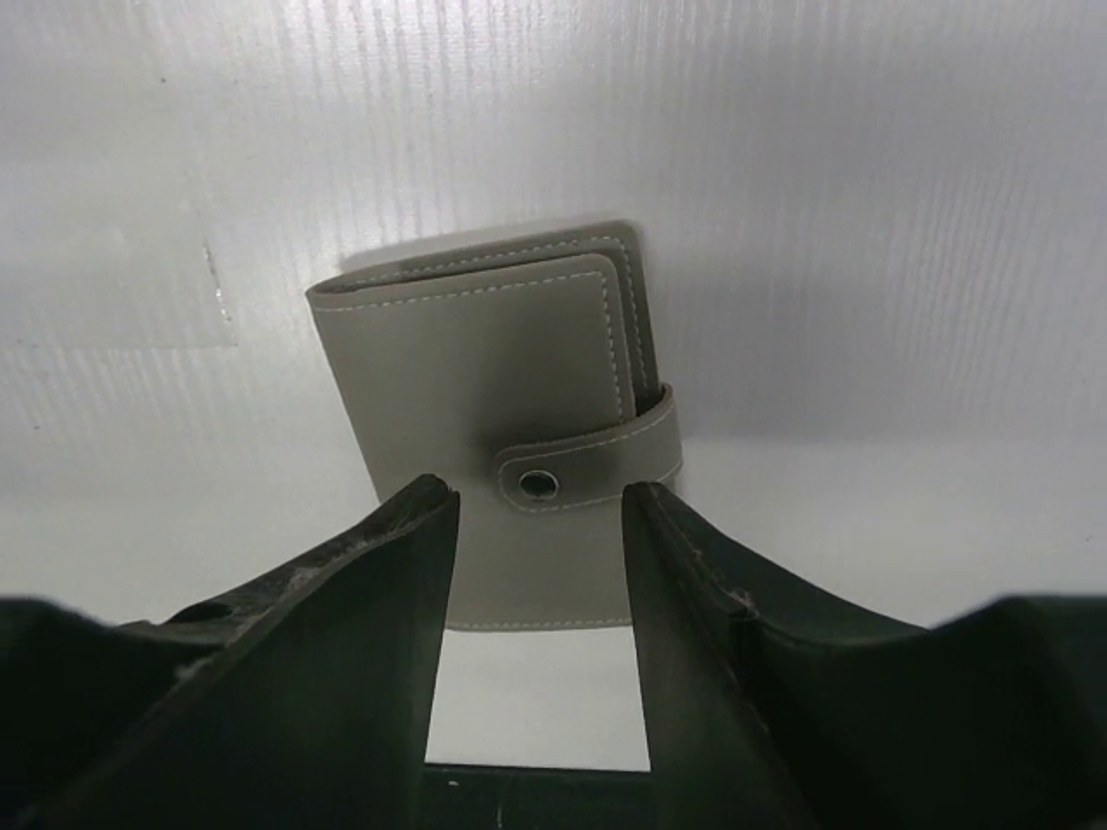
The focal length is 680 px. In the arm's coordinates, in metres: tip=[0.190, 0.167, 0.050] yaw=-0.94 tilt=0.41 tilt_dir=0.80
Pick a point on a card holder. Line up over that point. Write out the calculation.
Card holder: at (467, 398)
Spot straight below the gripper: (547, 454)
Error right in the image ≈ -0.020 m
Error up in the image ≈ 0.013 m
Image right, in the arm's axes = (cos(yaw), sin(yaw)) = (cos(-0.94), sin(-0.94)) = (0.590, -0.808)
Image up, in the arm's axes = (-sin(yaw), cos(yaw)) = (0.808, 0.590)
Move = error right × image right + error up × image up = -0.020 × (0.590, -0.808) + 0.013 × (0.808, 0.590) = (-0.001, 0.024) m
New position = tip + move = (0.190, 0.167) + (-0.001, 0.024) = (0.189, 0.191) m
Length of the move = √((-0.001)² + 0.024²) = 0.024 m
Lined up before the move (within 0.02 m)? 0.024 ≥ 0.02, so no
